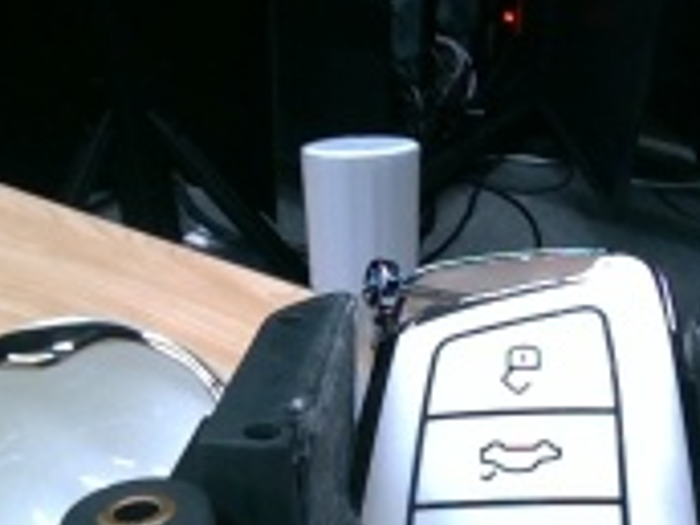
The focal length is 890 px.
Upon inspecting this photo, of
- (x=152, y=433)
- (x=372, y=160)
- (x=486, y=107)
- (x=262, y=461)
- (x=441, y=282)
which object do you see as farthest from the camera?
(x=486, y=107)

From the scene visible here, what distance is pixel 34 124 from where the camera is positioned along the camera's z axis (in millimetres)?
1429

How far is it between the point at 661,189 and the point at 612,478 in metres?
1.991

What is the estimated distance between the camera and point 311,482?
0.076m

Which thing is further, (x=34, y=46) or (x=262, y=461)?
(x=34, y=46)

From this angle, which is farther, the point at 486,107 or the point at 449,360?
the point at 486,107

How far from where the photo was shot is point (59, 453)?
37.5cm

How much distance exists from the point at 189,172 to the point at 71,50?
0.912ft

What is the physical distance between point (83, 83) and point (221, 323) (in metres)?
1.055

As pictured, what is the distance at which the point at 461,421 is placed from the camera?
0.092m

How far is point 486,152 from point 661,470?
194.5cm

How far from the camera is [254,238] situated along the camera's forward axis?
5.380 feet

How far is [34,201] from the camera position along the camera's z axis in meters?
0.684

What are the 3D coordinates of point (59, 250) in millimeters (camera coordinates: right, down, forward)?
(-195, -7, 630)

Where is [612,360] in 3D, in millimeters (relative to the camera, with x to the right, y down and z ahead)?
(29, 11, 94)

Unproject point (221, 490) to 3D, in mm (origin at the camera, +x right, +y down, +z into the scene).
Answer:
(-10, 19, 74)

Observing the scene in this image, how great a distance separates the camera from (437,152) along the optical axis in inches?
73.25

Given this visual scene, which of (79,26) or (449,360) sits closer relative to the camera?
(449,360)

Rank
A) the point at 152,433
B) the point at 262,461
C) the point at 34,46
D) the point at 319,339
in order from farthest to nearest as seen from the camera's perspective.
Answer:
the point at 34,46
the point at 152,433
the point at 319,339
the point at 262,461

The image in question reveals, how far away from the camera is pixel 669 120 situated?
2009 millimetres

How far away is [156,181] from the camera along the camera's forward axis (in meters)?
1.623

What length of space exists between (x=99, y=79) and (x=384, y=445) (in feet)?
4.950
